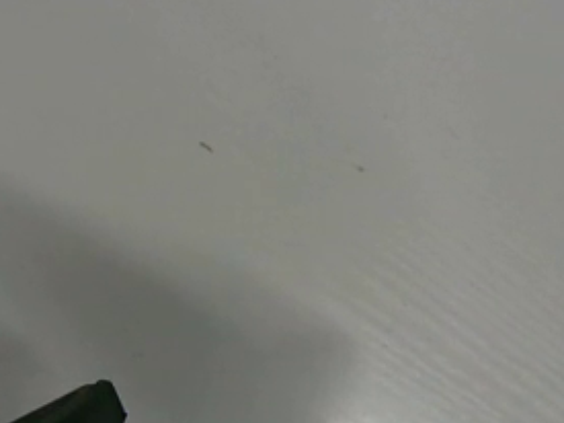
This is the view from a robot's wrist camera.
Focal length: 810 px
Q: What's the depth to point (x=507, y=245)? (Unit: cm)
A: That's 23.5cm.
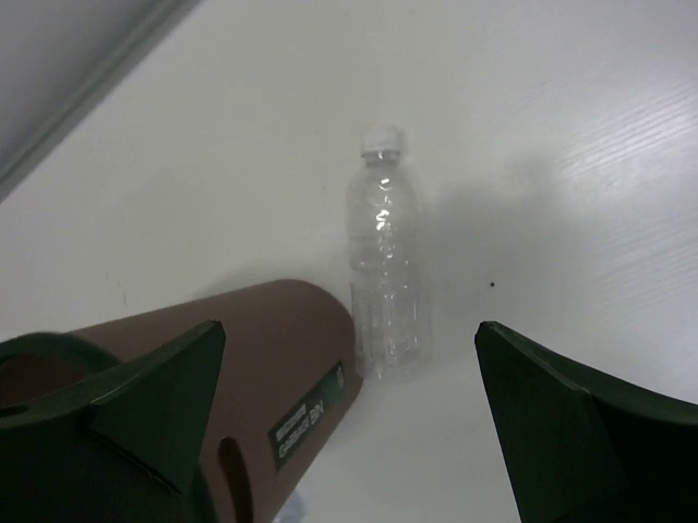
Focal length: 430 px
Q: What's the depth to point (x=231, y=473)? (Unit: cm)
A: That's 21.7cm.
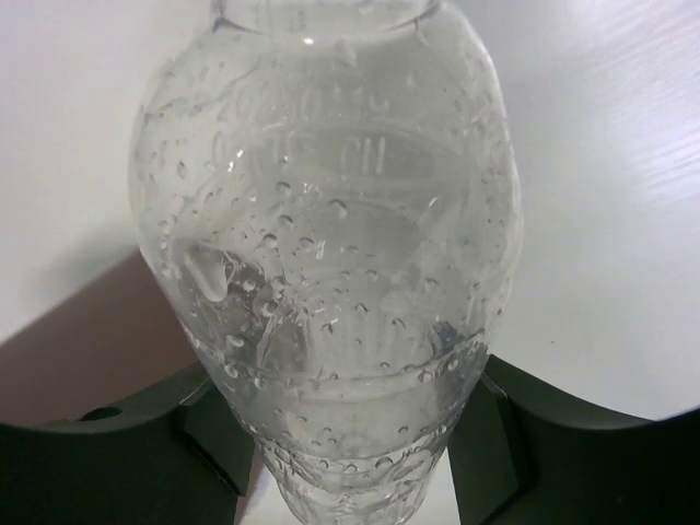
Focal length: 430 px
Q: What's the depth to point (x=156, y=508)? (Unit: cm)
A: That's 6.8cm.
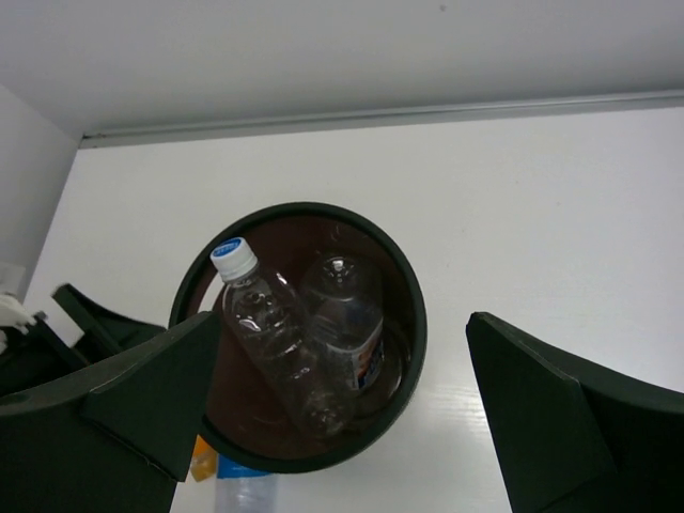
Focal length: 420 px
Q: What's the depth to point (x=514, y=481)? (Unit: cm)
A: That's 11.0cm.
